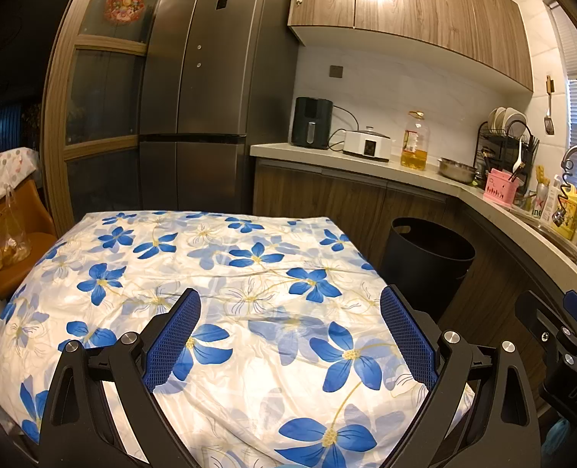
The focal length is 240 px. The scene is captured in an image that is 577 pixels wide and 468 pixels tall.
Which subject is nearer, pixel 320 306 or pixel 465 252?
pixel 320 306

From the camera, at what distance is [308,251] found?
50.2cm

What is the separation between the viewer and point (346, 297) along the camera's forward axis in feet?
1.189

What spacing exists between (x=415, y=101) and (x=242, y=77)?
1.102m

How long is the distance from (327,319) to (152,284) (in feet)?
0.889

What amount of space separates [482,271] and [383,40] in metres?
1.254

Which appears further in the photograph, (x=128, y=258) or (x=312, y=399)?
(x=128, y=258)

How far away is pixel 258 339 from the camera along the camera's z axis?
0.271 metres

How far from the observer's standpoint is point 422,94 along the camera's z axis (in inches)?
44.33

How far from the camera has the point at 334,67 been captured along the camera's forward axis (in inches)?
48.47

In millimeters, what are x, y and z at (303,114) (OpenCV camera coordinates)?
(84, -673, 1190)

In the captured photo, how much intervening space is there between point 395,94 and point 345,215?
934 millimetres

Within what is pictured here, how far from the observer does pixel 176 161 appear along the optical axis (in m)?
1.040

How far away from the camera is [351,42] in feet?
3.364

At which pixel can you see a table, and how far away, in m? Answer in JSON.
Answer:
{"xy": [201, 259], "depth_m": 0.403}

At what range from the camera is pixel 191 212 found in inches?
23.91

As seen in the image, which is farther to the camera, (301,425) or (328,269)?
(328,269)

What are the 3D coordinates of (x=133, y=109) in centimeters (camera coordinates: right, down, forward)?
(-95.9, -75.4, 104.5)
